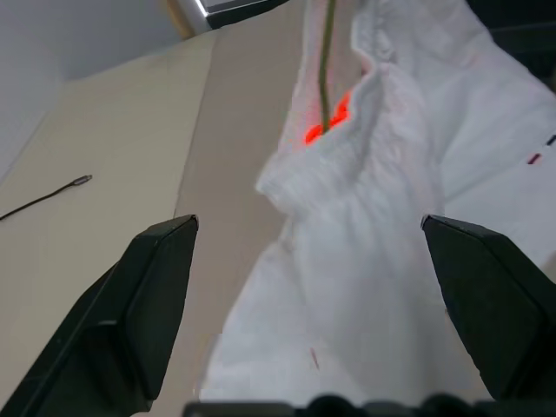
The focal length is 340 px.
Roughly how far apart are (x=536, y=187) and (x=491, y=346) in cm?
24.3

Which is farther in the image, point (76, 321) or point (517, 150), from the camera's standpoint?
point (517, 150)

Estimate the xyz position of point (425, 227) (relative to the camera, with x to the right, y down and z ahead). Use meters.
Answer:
(0.048, 0.005, 0.110)

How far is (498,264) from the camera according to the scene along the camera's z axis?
0.07 meters

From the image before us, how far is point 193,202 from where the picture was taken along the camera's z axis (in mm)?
392

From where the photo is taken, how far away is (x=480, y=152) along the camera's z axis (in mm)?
287

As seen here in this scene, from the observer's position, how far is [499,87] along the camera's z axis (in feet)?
1.08

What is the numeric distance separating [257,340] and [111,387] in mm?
206

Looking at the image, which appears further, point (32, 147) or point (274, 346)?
point (32, 147)

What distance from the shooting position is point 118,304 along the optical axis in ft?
0.20

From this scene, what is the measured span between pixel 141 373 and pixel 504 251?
0.08 metres

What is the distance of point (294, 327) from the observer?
0.843ft

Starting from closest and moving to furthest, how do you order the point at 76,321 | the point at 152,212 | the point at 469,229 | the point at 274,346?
the point at 76,321 → the point at 469,229 → the point at 274,346 → the point at 152,212

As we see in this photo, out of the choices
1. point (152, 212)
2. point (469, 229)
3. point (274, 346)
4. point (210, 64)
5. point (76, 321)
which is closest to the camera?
point (76, 321)

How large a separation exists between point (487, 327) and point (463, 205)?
21.9 cm

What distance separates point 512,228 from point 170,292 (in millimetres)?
255

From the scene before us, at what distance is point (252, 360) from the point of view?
251mm

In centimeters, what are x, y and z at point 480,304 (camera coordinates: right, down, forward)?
(4.7, 2.1, 7.7)

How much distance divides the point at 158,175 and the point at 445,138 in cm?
34.6

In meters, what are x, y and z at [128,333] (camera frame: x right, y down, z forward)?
(-0.026, 0.022, 0.061)

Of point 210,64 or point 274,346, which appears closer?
point 274,346

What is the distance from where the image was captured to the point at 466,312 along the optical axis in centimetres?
8.3

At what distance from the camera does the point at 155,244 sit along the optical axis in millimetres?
75
